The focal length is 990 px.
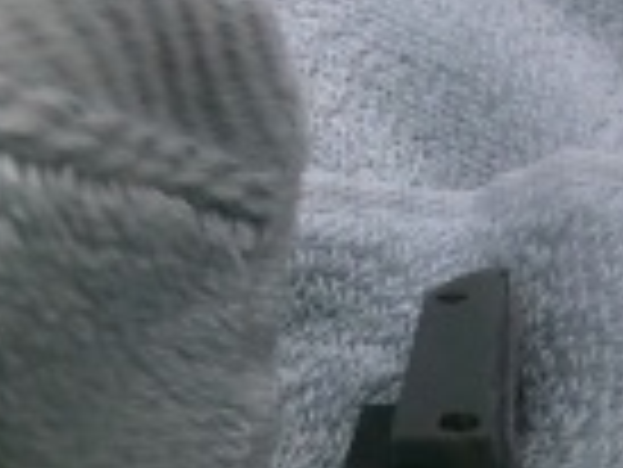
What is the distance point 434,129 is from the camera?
14.6 centimetres

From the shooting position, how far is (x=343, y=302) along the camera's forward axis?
122 mm

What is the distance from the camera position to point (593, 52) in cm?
14.8

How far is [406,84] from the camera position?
0.15 meters

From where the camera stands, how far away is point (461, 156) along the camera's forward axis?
0.465 feet
